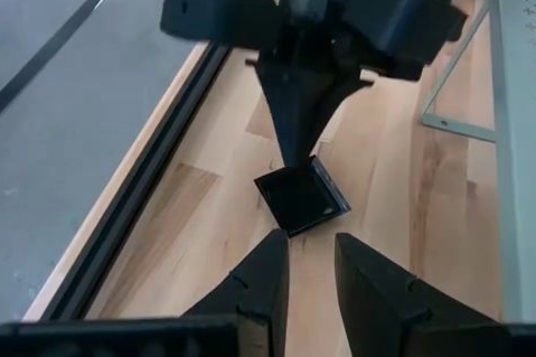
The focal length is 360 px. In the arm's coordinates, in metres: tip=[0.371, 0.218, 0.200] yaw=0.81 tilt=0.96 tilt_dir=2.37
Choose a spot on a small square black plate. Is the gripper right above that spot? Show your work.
Small square black plate: at (302, 199)
Where the gripper would land: (295, 355)
Offset right in the picture ≈ 0.008 m
Offset up in the picture ≈ 0.118 m
Picture right, in the arm's axes = (cos(yaw), sin(yaw)) = (cos(0.81), sin(0.81)) = (0.689, 0.724)
Picture up, in the arm's axes = (-sin(yaw), cos(yaw)) = (-0.724, 0.689)
Move = offset right · picture right + offset up · picture up = 0.008 · (0.689, 0.724) + 0.118 · (-0.724, 0.689) = (-0.080, 0.087) m
New position = tip + move = (0.371, 0.218) + (-0.080, 0.087) = (0.291, 0.305) m
Distance to move = √((-0.080)² + 0.087²) = 0.118 m
Lined up (within 0.02 m)? 0.118 ≥ 0.02, so no
